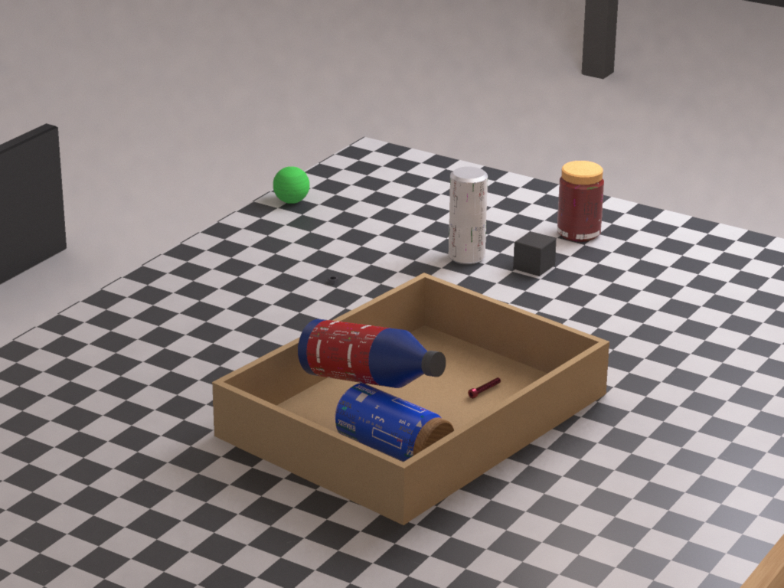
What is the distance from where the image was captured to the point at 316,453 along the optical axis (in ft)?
7.46

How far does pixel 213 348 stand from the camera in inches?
102.04

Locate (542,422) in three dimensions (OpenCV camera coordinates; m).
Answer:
(0.183, 0.156, 2.389)

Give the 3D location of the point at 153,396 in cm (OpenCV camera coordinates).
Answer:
(-30.0, 13.0, 247.5)

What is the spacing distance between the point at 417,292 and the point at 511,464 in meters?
0.36

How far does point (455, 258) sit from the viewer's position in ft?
9.27

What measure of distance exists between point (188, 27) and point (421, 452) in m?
3.64

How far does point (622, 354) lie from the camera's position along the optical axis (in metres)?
2.59

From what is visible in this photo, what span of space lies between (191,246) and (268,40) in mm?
2776

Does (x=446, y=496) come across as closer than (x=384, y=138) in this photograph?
Yes

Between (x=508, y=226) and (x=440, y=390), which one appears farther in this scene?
(x=508, y=226)

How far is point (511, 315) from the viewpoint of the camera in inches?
100.02

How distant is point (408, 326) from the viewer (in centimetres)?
262.4

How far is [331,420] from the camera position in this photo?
95.26 inches

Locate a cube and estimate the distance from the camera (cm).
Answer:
(534, 253), 278.3 cm

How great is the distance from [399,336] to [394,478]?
19.7cm

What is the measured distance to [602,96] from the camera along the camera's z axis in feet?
17.02

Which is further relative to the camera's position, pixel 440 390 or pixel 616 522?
pixel 440 390

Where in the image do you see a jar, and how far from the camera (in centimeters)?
(388,422), 230.4 centimeters
